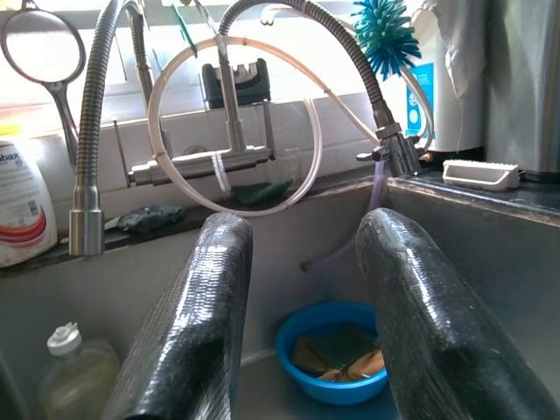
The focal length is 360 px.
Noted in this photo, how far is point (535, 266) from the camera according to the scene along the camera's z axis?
330 mm

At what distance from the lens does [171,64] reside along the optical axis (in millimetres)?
403

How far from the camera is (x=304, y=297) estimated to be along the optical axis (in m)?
0.515

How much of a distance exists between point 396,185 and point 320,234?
0.128m

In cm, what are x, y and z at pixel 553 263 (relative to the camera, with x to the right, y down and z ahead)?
(24.8, 4.9, 31.4)

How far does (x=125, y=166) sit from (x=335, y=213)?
290 millimetres

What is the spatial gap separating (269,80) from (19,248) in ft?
1.218

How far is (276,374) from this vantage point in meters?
0.464

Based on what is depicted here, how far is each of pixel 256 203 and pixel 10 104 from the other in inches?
13.30

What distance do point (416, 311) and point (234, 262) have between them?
36mm

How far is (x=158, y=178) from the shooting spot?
1.366 ft

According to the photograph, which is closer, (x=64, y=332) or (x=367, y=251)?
(x=367, y=251)

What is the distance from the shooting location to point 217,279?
0.064m

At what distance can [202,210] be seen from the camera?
0.446m

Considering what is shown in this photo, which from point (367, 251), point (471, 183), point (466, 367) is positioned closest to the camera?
point (466, 367)

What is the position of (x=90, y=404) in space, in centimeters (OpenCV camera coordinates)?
(-19.7, 20.0, 35.3)

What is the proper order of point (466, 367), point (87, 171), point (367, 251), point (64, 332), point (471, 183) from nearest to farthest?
point (466, 367) < point (367, 251) < point (87, 171) < point (64, 332) < point (471, 183)

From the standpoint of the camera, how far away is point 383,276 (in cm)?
7.9

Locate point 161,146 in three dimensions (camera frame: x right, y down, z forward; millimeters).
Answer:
(-141, -74, 404)

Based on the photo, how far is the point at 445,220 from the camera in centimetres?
41.7

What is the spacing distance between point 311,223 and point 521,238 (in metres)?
0.252

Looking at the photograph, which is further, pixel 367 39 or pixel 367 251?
pixel 367 39

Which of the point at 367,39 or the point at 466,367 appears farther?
the point at 367,39
